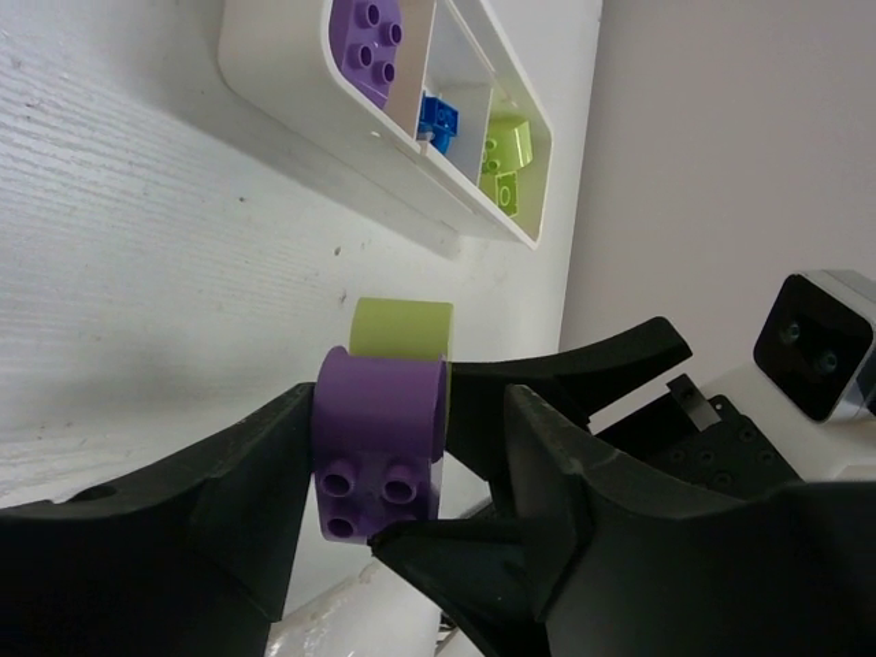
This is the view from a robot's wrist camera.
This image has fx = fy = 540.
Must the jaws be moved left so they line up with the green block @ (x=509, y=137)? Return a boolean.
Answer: false
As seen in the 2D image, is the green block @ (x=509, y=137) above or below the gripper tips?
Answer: Above.
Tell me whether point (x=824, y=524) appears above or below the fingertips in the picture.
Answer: Below.
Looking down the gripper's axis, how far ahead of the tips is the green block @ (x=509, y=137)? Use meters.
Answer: Approximately 0.268 meters.
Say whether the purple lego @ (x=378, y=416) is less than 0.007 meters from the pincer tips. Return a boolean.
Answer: false
